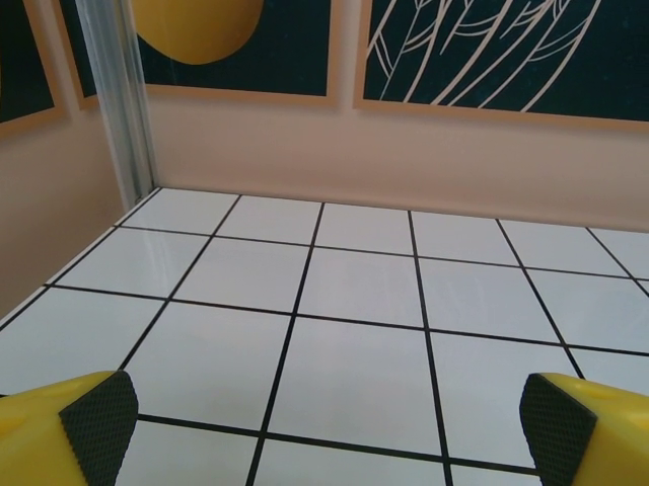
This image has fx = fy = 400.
Depth reading at the spot at x=117, y=398, in cm?
Answer: 9 cm
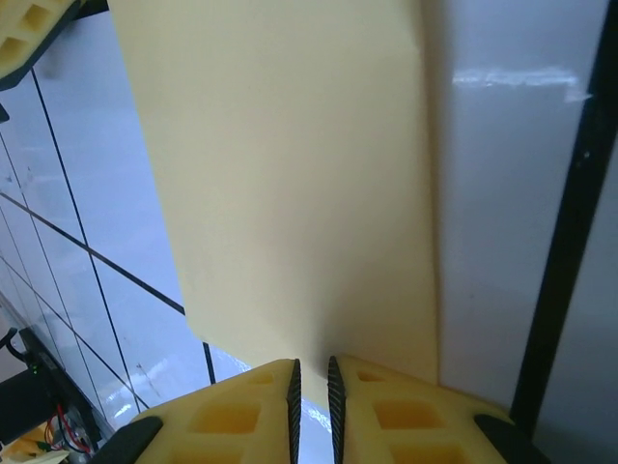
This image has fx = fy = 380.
Depth reading at the spot at x=404, y=259, in cm?
Answer: 7 cm
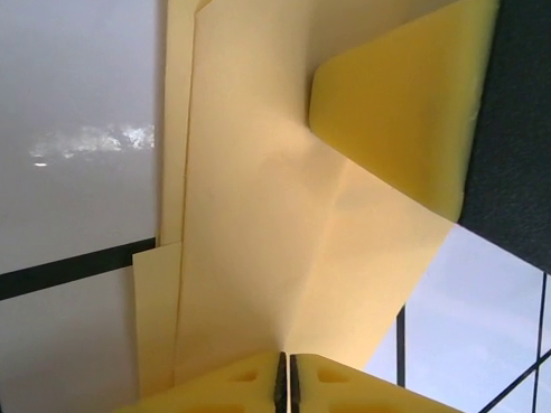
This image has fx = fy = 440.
Depth reading at the spot at x=455, y=55, in cm?
Answer: 7 cm
